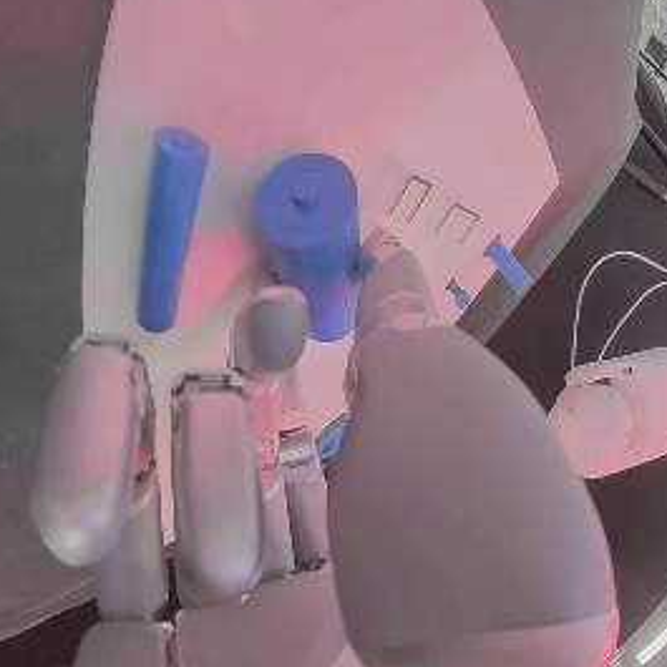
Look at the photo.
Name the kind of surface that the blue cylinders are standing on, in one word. Board
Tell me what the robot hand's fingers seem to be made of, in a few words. Metal or hard plastic
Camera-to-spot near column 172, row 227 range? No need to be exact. ~0.08 m
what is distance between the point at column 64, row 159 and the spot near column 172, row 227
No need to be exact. ~0.03 m
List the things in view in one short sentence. A robotic hand, several blue pieces including two cylinders, a pale board with slots, and a white device with a thin cable are in view.
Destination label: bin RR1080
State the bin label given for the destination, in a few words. Bin RR1080
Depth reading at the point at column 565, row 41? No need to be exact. ~0.15 m
